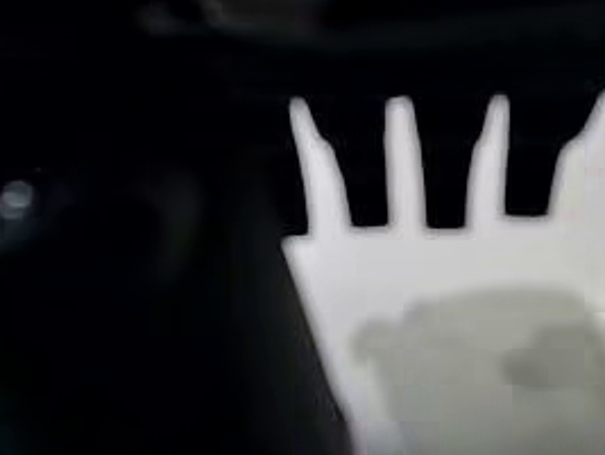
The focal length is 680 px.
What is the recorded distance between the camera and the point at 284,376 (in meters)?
0.079

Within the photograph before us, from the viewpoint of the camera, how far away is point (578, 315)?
0.235 meters

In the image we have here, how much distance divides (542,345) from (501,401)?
26 mm

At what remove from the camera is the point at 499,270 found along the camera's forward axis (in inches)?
10.18

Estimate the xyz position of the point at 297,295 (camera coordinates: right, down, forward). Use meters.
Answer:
(0.000, 0.008, 0.083)

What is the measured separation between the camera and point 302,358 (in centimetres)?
8.2

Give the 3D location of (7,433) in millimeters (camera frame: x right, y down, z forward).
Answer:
(-26, 19, 70)

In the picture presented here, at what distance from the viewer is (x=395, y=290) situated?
0.915 ft

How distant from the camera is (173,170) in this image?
65 mm

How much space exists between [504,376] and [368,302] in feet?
0.219

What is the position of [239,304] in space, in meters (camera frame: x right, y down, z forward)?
(-0.006, 0.008, 0.073)

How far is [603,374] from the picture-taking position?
0.733 ft

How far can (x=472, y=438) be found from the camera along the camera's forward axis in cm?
24.5

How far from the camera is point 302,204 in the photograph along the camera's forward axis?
0.125 meters
